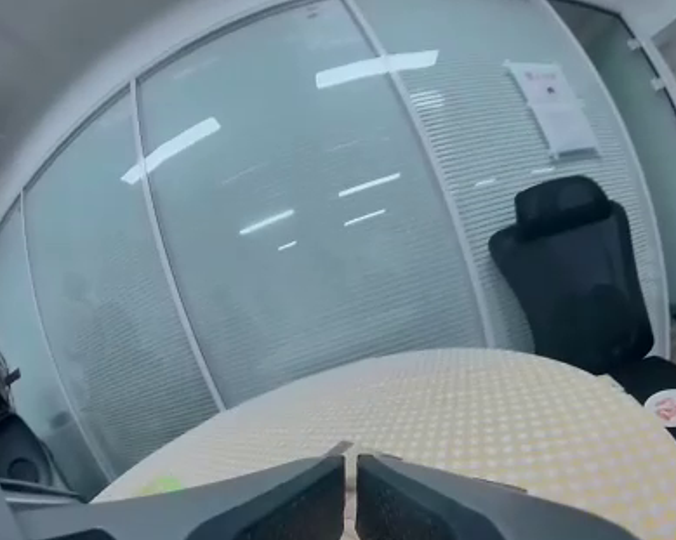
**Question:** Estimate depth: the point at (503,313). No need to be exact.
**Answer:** 85 centimeters

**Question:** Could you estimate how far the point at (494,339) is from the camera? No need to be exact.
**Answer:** 84 centimeters

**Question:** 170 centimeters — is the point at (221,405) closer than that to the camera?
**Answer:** yes

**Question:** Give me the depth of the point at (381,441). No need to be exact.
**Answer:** 32 centimeters

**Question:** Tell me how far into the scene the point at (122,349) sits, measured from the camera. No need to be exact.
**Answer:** 99 centimeters

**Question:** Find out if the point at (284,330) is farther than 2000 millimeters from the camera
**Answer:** no

